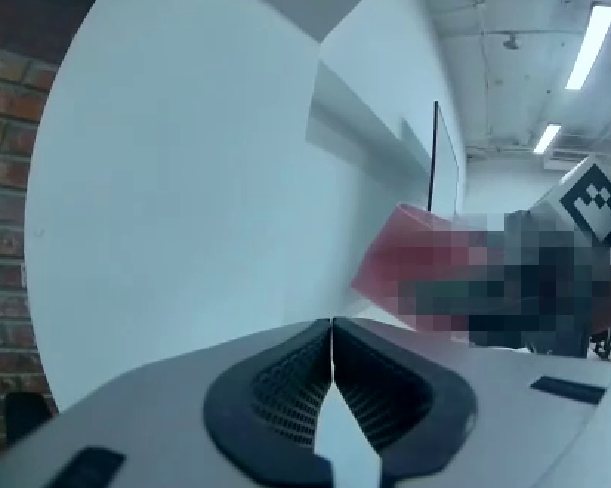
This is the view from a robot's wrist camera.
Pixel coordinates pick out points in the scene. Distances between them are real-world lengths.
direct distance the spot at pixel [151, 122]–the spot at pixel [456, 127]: 147 inches
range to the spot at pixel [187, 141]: 11 inches
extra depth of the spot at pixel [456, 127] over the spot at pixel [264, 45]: 90 inches
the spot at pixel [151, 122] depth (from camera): 9 inches
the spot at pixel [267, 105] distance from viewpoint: 14 inches
